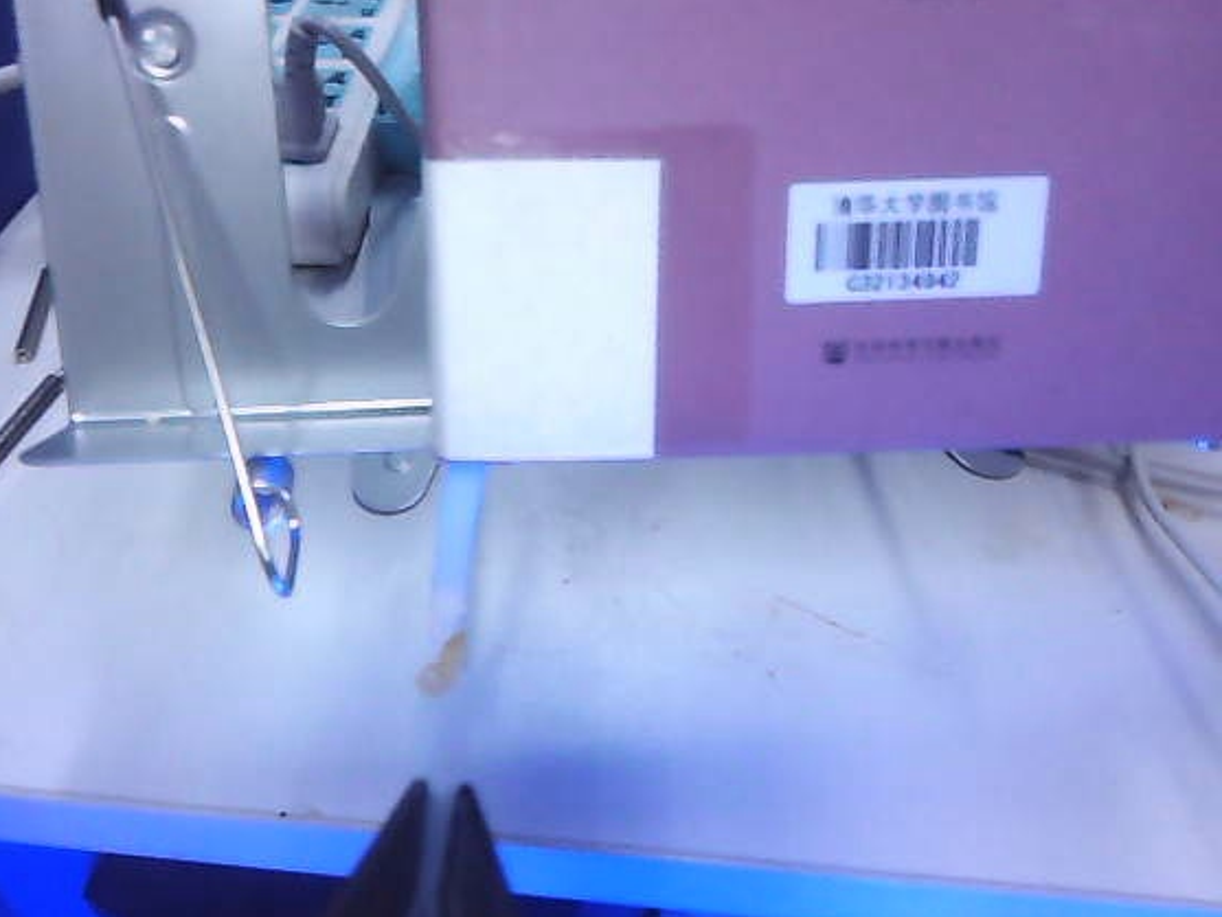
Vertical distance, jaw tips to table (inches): 4.3
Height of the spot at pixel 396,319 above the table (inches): 3.2
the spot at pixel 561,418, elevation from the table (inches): 3.7
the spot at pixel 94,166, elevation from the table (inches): 4.3
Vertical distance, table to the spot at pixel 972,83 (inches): 5.3
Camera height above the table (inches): 7.9
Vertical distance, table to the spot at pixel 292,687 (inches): 0.0
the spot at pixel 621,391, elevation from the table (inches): 3.8
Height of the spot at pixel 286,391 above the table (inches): 2.8
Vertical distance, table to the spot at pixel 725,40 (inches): 5.6
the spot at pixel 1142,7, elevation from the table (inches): 5.6
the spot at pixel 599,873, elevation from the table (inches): 0.0
